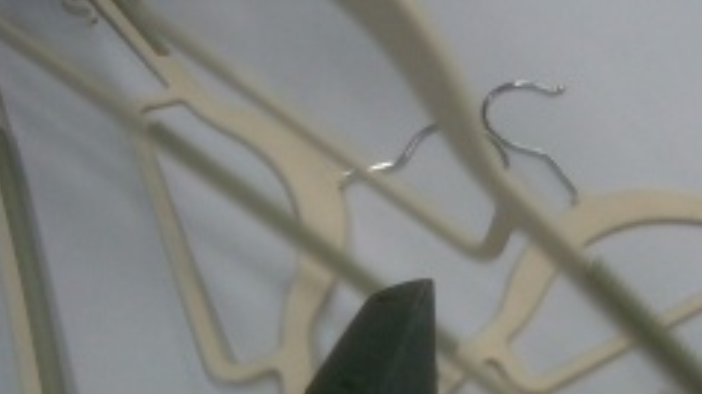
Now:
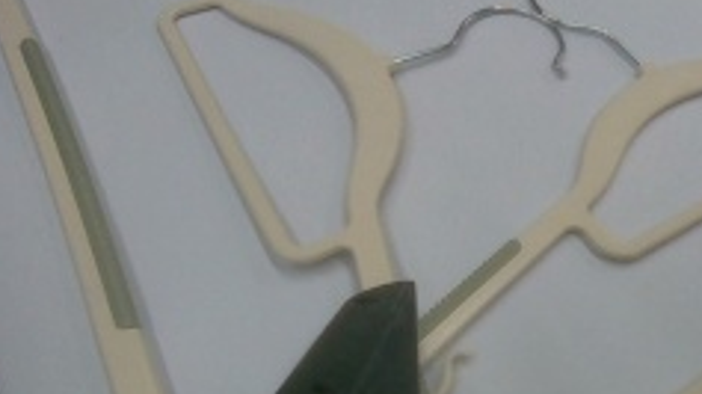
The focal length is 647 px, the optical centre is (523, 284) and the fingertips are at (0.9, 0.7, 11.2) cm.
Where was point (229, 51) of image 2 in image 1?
[190, 151]
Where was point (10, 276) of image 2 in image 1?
out of view
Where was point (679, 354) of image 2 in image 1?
out of view
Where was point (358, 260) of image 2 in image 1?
[285, 383]
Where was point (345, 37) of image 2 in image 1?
[300, 144]
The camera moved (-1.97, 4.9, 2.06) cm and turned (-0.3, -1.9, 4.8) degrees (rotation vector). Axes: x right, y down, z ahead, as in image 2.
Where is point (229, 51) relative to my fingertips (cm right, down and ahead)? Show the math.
Same point in image 1: (190, 151)
Lens distortion: small
Without the rotation = (190, 151) rotated by (0.3, 1.9, -4.8) degrees = (206, 177)
Shift in y = 177 − 51 = 126 px
Pixels from centre = 177 − 284 = -107 px
Depth = (focal length × move down − pixels from centre × move ahead) ÷ shift = (647 × 4.9 − (-107) × 2.06) ÷ 126 = (3170.3 − (-220.42)) ÷ 126 = 3390.72 ÷ 126 = 26.9 cm
Right of the camera = (x − centre x) × depth ÷ focal length = (229 − 523) × 26.9 ÷ 647 = -12.2 cm
Down from the camera = (y − centre y) × depth ÷ focal length = (51 − 284) × 26.9 ÷ 647 = -9.7 cm
Offset = (right, down, depth) − fingertips = (-12.2, -9.7, 26.9) − (0.9, 0.7, 11.2) = (-13.1, -10.4, 15.7) cm
Between the fingers? no
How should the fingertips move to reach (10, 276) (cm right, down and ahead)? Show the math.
Same point in image 1: out of view, so can't triangulate
Estimated depth ≈ 20.4 cm
Right of the camera ≈ -16.4 cm
Down from the camera ≈ -0.2 cm
Offset = (right, down, depth) − fingertips = (-16.4, -0.2, 20.4) − (0.9, 0.7, 11.2) = (-17.3, -0.9, 9.2) cm
Between the fingers? no
